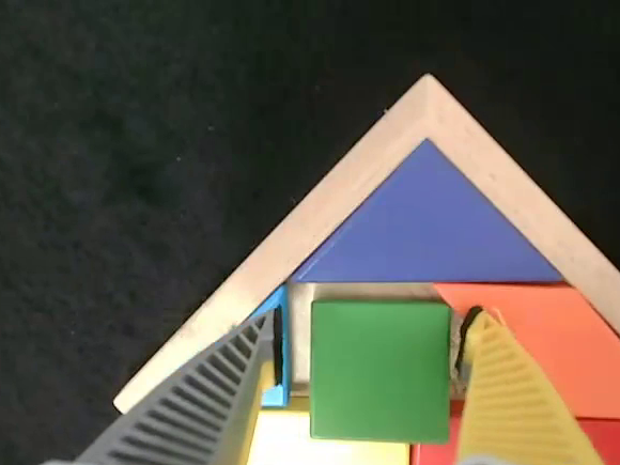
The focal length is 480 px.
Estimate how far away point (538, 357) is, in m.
0.127
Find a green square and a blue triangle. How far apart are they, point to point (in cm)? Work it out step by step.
Green square: at (381, 369), depth ≈ 12.8 cm
Blue triangle: at (430, 229), depth ≈ 12.2 cm
Difference across the image ≈ 3.8 cm
Depth difference = 12.8 - 12.2 = 0.6 cm
Total distance = sqrt(difference across the image^2 + depth difference^2) = sqrt(3.8^2 + 0.6^2) = 3.8 cm
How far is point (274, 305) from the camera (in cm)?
13.1
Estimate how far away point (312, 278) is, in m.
0.129
